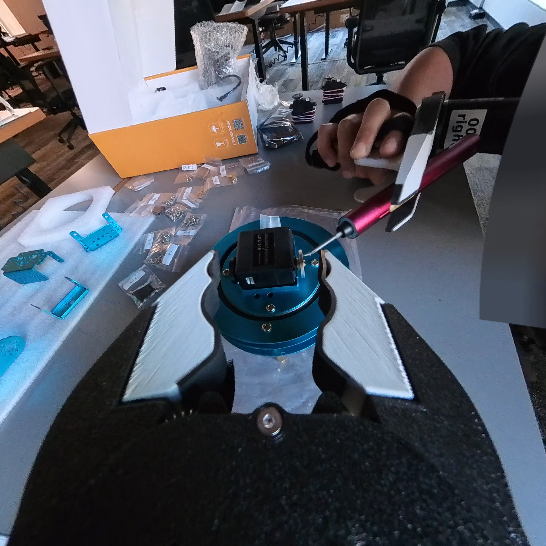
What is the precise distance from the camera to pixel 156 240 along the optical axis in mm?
336

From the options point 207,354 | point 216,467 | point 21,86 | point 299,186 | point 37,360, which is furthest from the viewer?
point 21,86

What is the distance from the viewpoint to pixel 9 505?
0.586 feet

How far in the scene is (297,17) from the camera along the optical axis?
3.121m

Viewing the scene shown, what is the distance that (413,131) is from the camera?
185 mm

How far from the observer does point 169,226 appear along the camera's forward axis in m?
0.352

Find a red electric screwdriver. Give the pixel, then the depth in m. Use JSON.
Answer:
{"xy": [370, 212], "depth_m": 0.177}

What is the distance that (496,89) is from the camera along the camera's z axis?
284 millimetres

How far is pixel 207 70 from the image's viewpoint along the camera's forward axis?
0.518 metres

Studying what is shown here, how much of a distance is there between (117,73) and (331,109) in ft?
1.321

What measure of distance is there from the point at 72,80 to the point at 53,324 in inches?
14.10

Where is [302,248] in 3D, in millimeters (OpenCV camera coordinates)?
(24, -20, 188)

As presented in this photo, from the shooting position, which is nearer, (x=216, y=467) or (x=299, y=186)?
(x=216, y=467)

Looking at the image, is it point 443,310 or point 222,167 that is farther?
point 222,167

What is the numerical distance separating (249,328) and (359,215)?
0.117 m

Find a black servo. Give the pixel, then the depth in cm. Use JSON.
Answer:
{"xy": [266, 257], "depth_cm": 15.6}

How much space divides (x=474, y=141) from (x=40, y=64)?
12.974ft

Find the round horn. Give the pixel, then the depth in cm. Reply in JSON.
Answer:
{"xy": [302, 261], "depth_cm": 16.0}

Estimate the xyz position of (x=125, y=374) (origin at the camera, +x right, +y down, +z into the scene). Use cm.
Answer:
(-4.2, 2.9, 6.5)

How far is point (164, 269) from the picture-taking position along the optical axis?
300 millimetres
